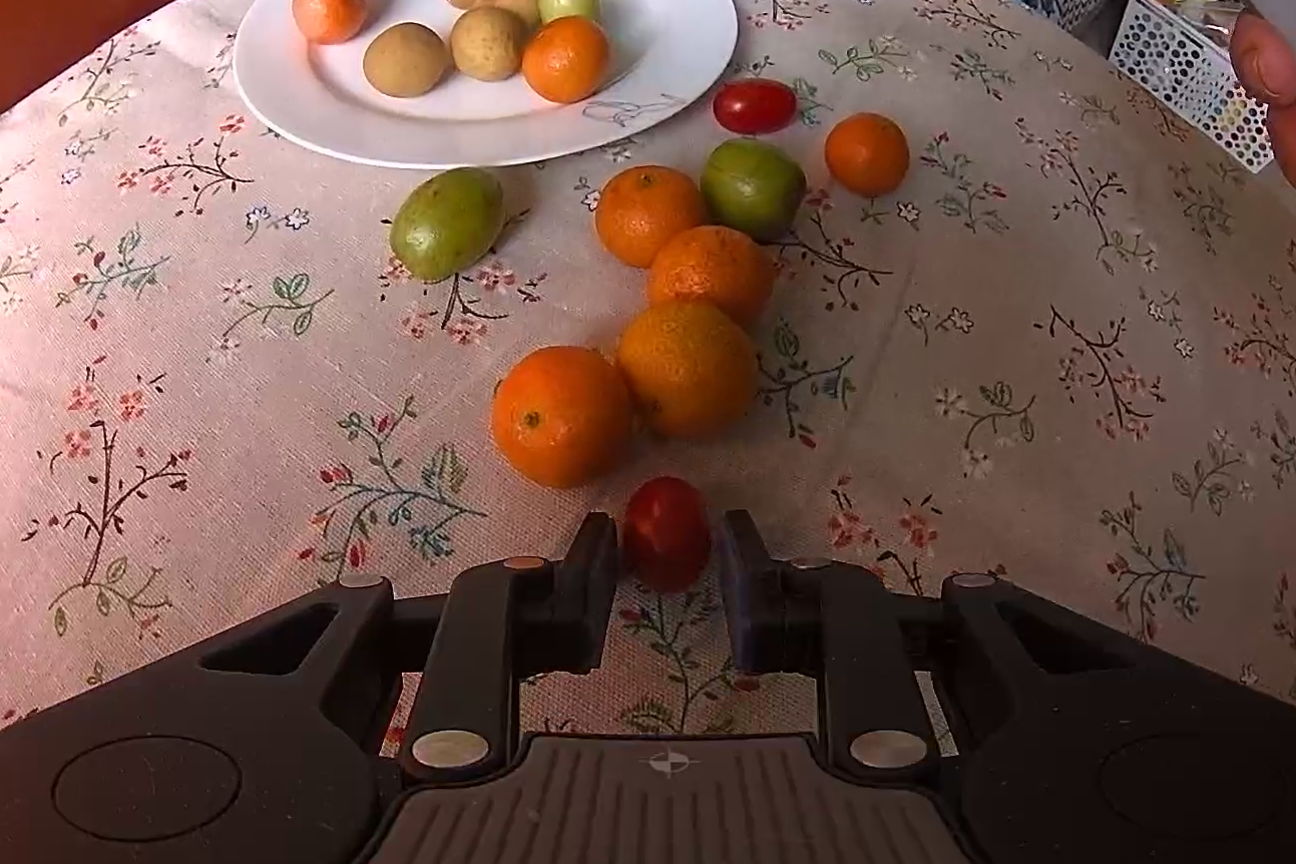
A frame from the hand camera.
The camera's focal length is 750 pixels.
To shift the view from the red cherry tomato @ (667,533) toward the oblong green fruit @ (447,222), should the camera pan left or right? left
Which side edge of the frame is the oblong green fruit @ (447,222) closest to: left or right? left
